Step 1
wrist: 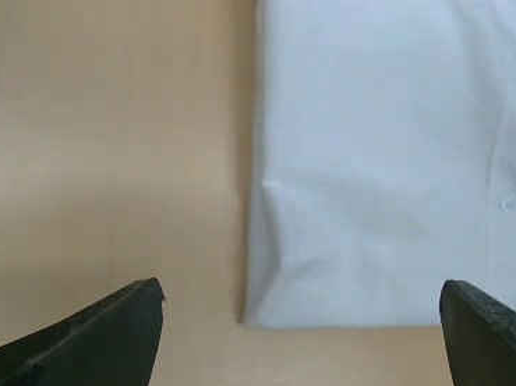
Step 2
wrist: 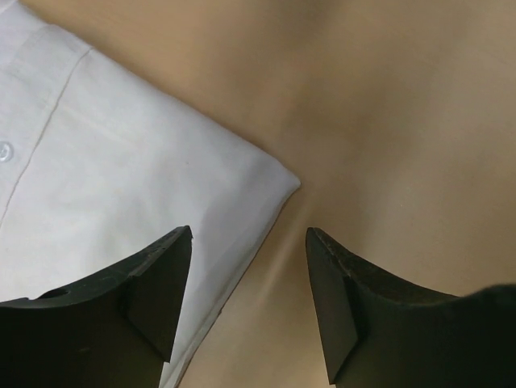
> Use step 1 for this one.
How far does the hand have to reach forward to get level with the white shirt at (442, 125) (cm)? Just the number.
16.2
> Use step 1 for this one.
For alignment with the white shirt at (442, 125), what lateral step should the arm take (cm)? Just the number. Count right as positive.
7.6
